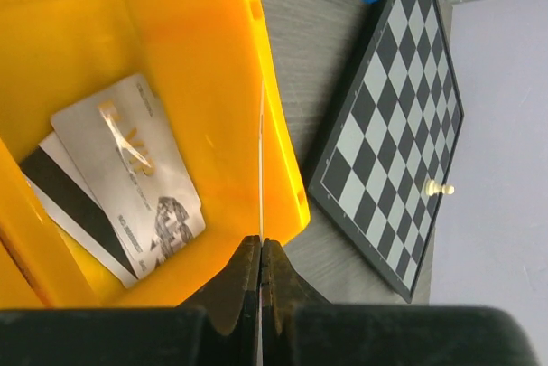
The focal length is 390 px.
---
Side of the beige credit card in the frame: left.
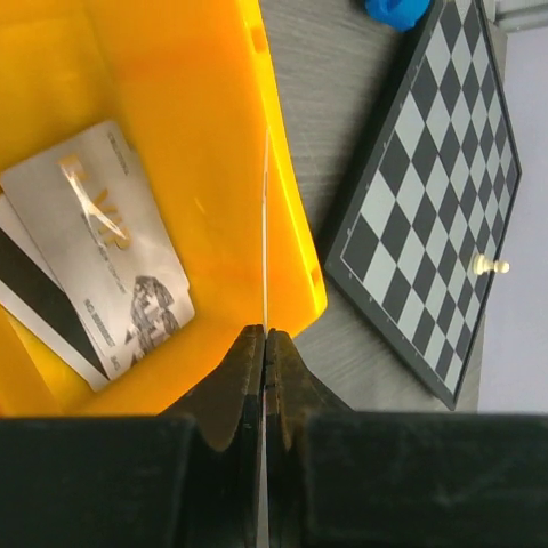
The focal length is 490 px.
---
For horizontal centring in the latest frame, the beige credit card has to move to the right.
